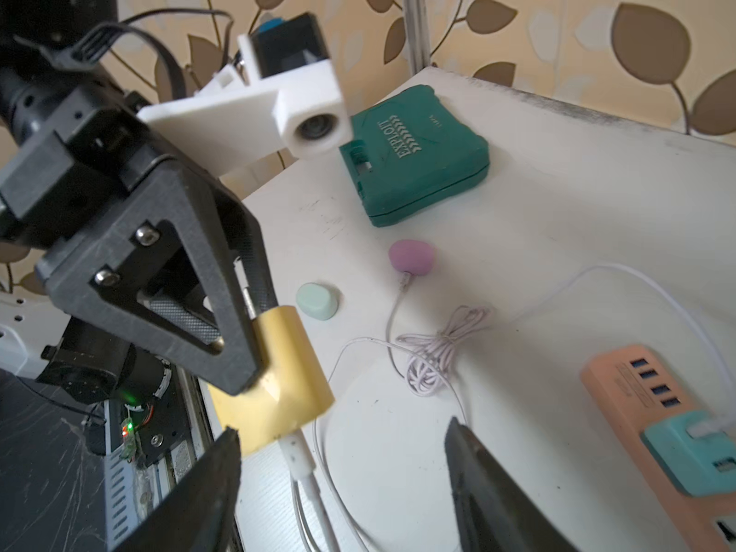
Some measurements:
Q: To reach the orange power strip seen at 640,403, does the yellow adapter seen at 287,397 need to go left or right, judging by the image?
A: right
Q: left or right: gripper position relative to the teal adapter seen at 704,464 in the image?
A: left
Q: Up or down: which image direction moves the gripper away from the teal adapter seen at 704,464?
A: up
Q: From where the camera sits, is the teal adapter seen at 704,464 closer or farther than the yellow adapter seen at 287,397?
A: farther
